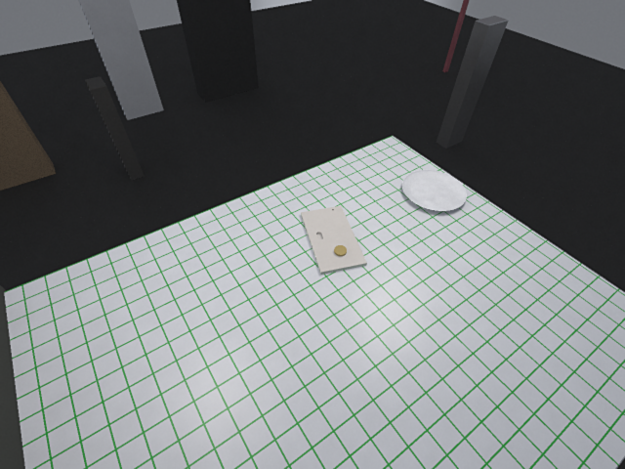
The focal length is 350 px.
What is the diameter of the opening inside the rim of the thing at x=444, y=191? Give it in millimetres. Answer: 179 mm.
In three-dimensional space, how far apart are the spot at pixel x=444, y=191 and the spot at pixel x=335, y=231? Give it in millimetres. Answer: 369 mm.
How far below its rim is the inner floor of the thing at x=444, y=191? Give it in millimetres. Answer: 12 mm.
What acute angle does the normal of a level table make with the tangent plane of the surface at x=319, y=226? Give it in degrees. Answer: 90°.
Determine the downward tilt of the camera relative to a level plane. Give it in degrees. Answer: 48°.
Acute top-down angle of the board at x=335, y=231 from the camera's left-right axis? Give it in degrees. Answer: 75°.
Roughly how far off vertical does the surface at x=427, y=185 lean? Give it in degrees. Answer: 90°.
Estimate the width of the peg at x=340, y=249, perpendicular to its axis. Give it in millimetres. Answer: 31 mm.
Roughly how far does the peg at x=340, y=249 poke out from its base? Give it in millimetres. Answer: 6 mm.
